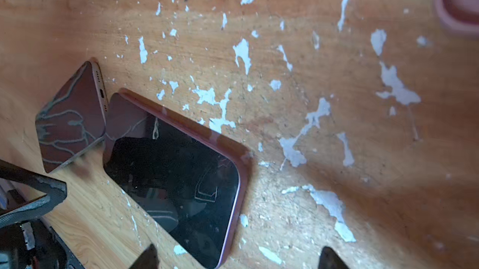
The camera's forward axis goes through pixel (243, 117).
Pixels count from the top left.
[request] Give the phone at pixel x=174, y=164's location relative to the fingertip point as (x, y, z) in centimeters; axes follow the camera with x right, y down, z forward.
[reply] (-4.3, -1.9, 8.0)
